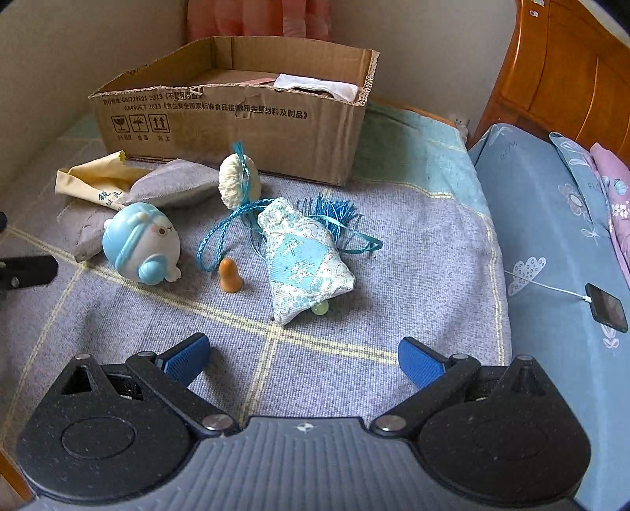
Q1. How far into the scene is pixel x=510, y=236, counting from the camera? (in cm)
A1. 58.8

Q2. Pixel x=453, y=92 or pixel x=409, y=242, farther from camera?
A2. pixel x=453, y=92

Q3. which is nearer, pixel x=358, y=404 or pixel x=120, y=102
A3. pixel x=358, y=404

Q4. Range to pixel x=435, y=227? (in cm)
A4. 21.1

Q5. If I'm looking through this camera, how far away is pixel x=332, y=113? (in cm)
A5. 17.5

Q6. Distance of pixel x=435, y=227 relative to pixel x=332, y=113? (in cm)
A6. 11.5

